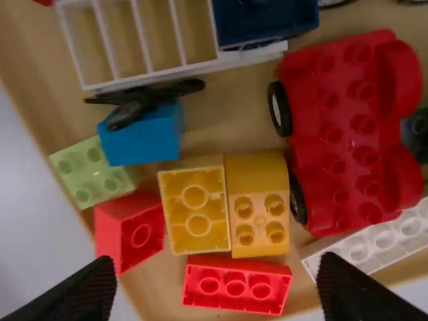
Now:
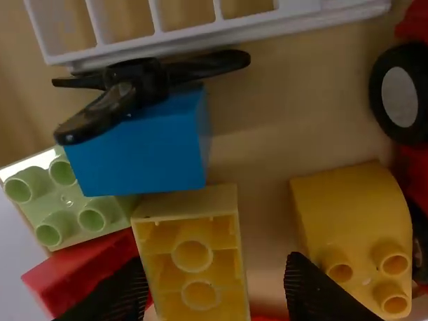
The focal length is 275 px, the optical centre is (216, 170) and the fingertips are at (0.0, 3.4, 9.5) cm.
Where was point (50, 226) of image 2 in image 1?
[84, 189]
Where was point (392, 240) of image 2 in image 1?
[277, 194]
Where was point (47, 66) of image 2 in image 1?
[82, 91]
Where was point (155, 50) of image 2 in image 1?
[148, 81]
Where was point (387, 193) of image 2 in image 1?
[275, 166]
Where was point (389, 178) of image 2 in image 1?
[279, 157]
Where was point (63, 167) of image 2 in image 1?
[94, 151]
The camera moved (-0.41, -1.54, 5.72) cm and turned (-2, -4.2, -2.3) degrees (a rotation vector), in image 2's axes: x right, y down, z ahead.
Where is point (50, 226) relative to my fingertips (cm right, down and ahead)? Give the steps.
Same point in image 1: (84, 189)
Lens distortion: small
With the camera's turn undone = (84, 189) rotated by (2, 4.2, 2.3) degrees = (108, 174)
Parallax in x = 108 − 50 = 58 px
Pixels from centre = 108 − 216 = -108 px
Depth = (focal length × move right − pixels from centre × move ahead) / parallax = (275 × (-0.41) − (-108) × 5.72) / 58 = (-112.75 − (-617.76)) / 58 = 505.01 / 58 = 8.7 cm
Right of the camera = (x − centre x) × depth / focal length = (50 − 216) × 8.7 / 275 = -5.3 cm
Down from the camera = (y − centre y) × depth / focal length = (226 − 170) × 8.7 / 275 = 1.8 cm
Offset = (right, down, depth) − fingertips = (-5.3, 1.8, 8.7) − (0.0, 3.4, 9.5) = (-5.3, -1.6, -0.8) cm
If I closed now, would that point be between the fingertips? no
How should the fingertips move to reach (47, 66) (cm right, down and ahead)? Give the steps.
Same point in image 1: (82, 91)
Lens distortion: small
With the camera's turn undone = (82, 91) rotated by (2, 4.2, 2.3) degrees = (108, 78)
Parallax in x = 108 − 47 = 61 px
Pixels from centre = 108 − 216 = -108 px
Depth = (focal length × move right − pixels from centre × move ahead) / parallax = (275 × (-0.41) − (-108) × 5.72) / 61 = (-112.75 − (-617.76)) / 61 = 505.01 / 61 = 8.3 cm
Right of the camera = (x − centre x) × depth / focal length = (47 − 216) × 8.3 / 275 = -5.1 cm
Down from the camera = (y − centre y) × depth / focal length = (66 − 170) × 8.3 / 275 = -3.1 cm
Offset = (right, down, depth) − fingertips = (-5.1, -3.1, 8.3) − (0.0, 3.4, 9.5) = (-5.1, -6.5, -1.2) cm
If I closed now, would that point be between the fingertips? no
